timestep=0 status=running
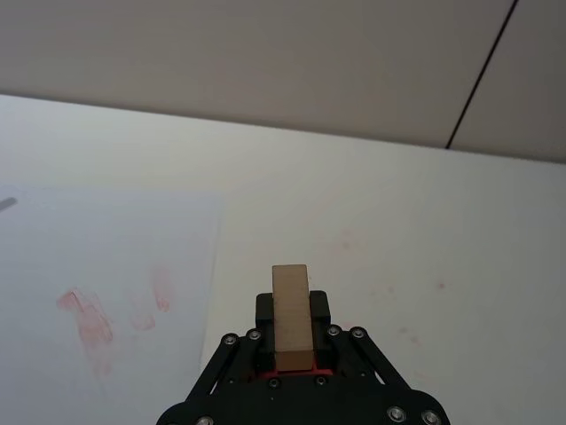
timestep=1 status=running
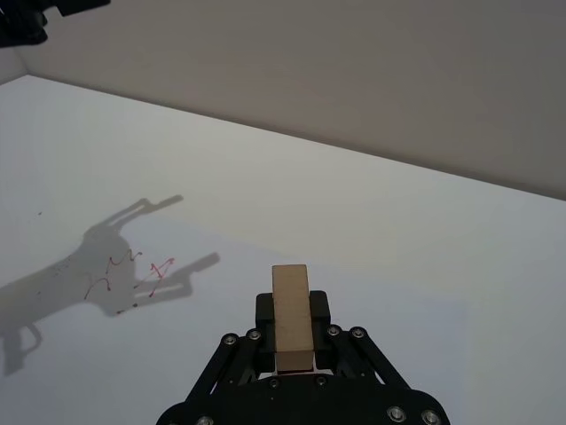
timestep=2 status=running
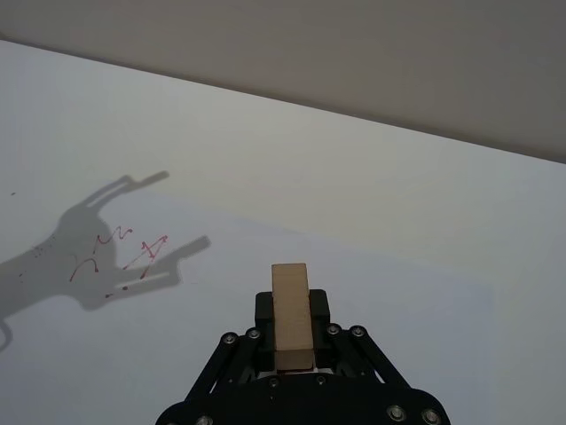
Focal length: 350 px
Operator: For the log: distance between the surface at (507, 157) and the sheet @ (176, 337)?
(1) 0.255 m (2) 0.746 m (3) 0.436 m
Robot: (1) 0.255 m
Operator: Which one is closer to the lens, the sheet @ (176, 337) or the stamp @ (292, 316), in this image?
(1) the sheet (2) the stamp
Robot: (2) the stamp
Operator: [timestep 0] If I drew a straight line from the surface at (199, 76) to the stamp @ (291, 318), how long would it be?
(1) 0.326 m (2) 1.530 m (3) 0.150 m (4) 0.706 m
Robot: (1) 0.326 m
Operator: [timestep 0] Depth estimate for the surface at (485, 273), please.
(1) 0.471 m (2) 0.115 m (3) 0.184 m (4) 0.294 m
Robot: (4) 0.294 m
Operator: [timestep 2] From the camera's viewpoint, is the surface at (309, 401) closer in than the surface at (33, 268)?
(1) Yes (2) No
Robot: (1) Yes
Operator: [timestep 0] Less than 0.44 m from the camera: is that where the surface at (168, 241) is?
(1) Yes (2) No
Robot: (1) Yes
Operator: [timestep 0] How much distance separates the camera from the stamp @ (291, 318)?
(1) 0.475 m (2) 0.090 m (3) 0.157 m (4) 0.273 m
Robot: (3) 0.157 m
